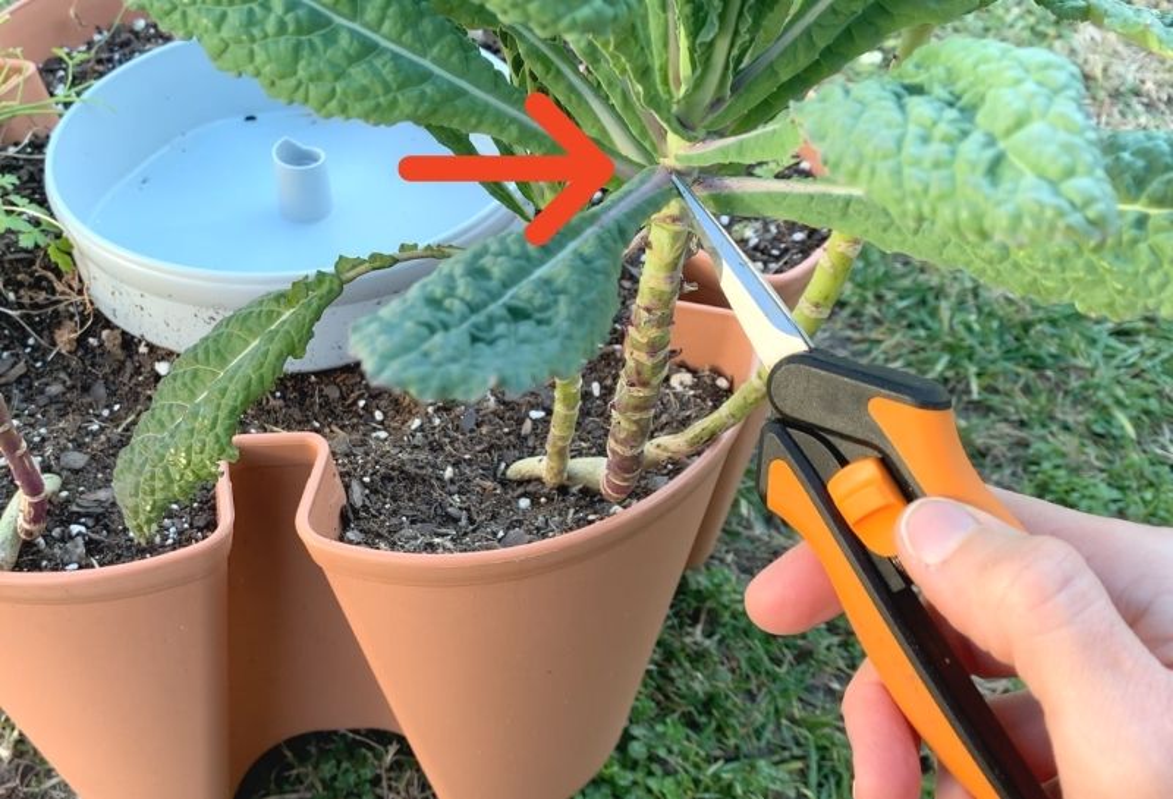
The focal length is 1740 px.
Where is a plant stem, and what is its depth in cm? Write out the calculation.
Location: (647, 349)
Edge pixels: (615, 499), (676, 200)
Size in the image = sqrt((676 - 615)^2 + (499 - 200)^2) = 305 px
Physical size: about 11.6 cm
Distance = focal length * physical size / size in the image = 1740 * 11.6 / 305 = 66.2 cm
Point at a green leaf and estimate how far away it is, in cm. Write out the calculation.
Location: (971, 142)
Edge pixels: (795, 107), (1103, 169)
Size in the image = sqrt((1103 - 795)^2 + (169 - 107)^2) = 314 px
Physical size: about 9.1 cm
Distance = focal length * physical size / size in the image = 1740 * 9.1 / 314 = 50.4 cm
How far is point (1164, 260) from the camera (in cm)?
54.8
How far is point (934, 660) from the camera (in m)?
0.622
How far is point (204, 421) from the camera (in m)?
0.663
